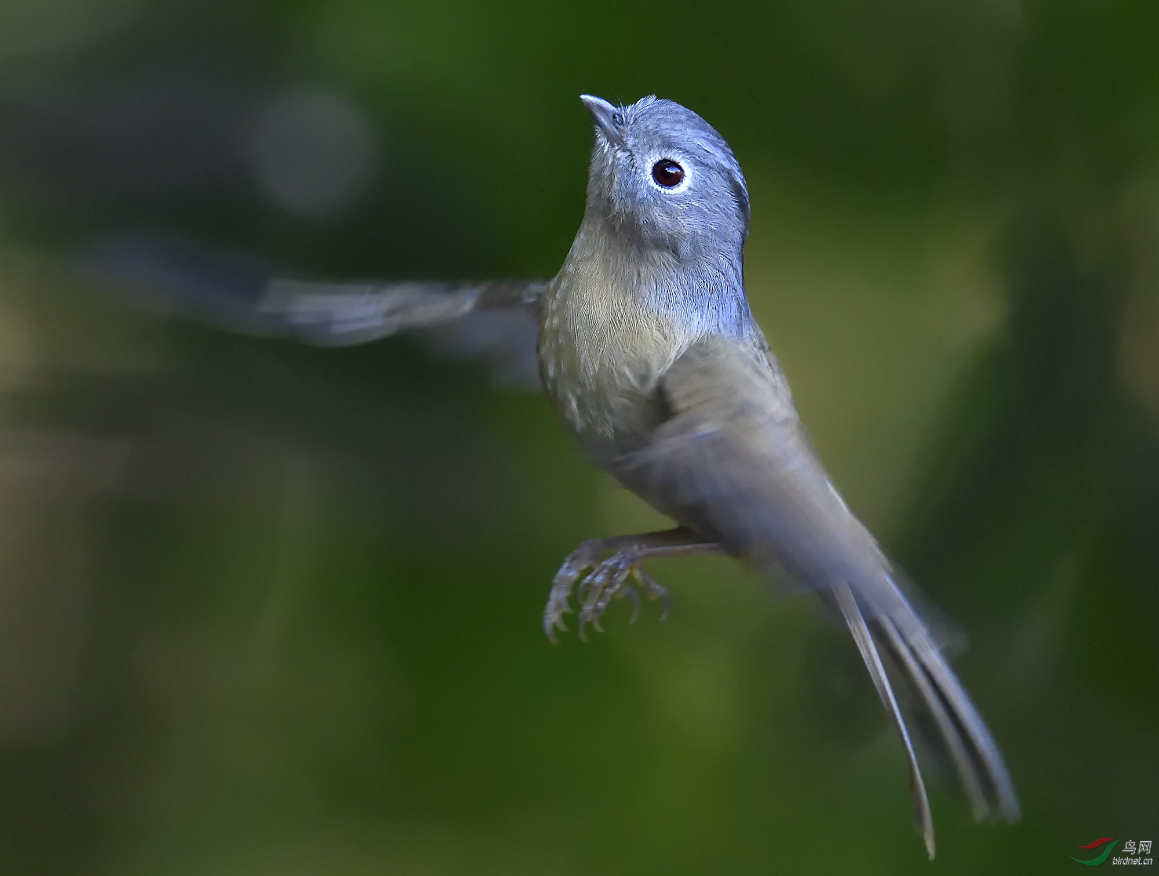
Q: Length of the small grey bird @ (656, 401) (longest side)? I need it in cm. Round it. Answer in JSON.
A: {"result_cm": 17}
